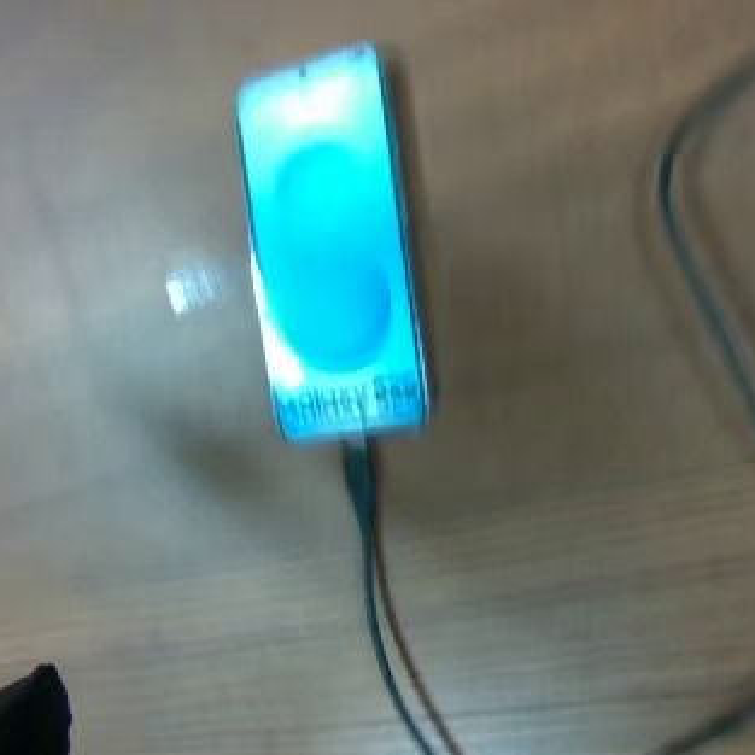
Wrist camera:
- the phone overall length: 6 inches
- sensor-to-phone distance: 12 inches
